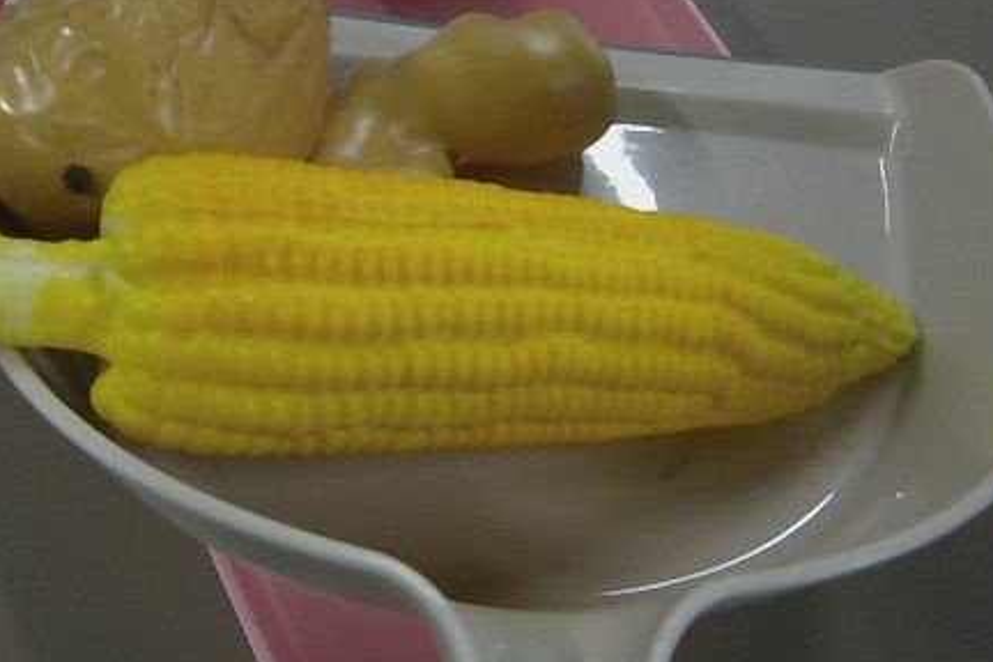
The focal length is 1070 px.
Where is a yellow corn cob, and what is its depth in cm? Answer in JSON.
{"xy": [272, 306], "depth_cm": 15.4}
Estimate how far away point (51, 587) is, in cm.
39.2
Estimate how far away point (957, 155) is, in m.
0.240
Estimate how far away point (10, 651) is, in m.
0.383
